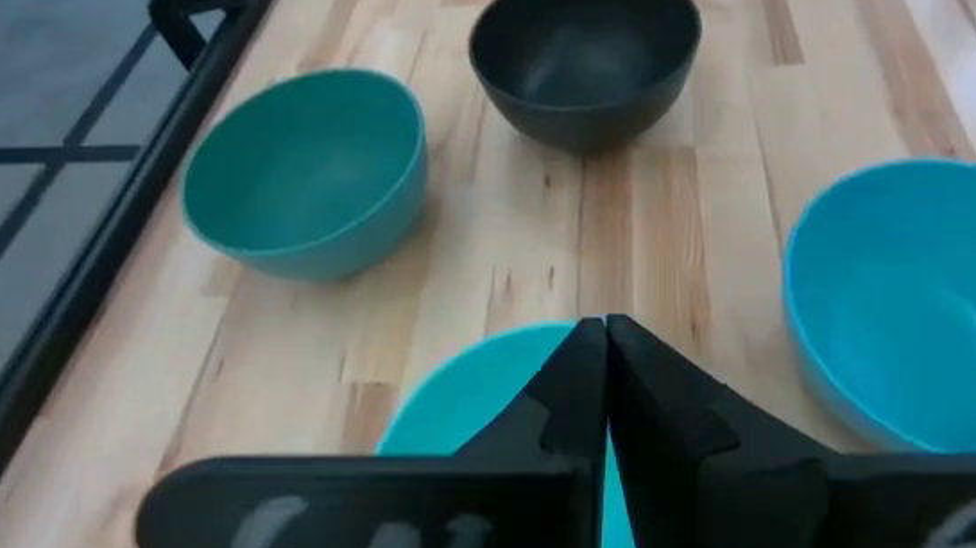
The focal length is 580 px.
Would the tool's pointing direction hit within 2.2 centimetres of the black bowl near column 586, row 36? No
How far apart are the jaw tips and the teal bowl near column 303, row 179? A rough figure will do. The teal bowl near column 303, row 179 is 35 centimetres away.
Current distance from fingertips to the cyan bowl near column 948, row 262? A rough figure will do. About 28 centimetres from the cyan bowl near column 948, row 262.
